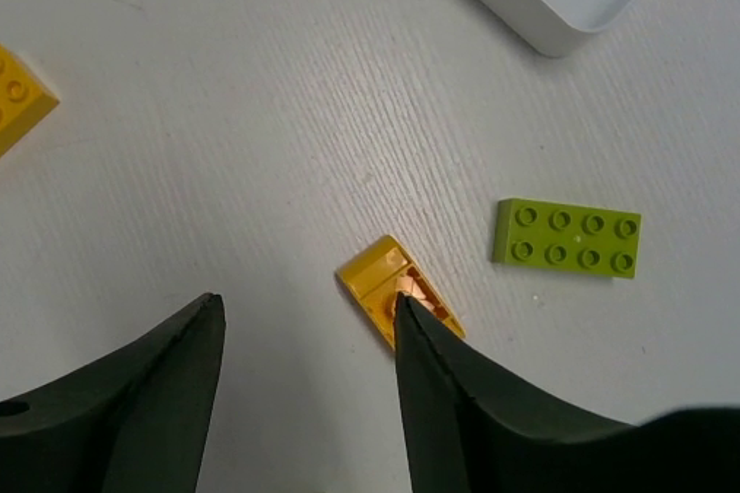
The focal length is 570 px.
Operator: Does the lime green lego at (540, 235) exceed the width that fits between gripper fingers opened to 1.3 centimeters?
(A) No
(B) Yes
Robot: (B)
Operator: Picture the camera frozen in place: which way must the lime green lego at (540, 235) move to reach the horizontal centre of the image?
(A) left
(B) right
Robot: (A)
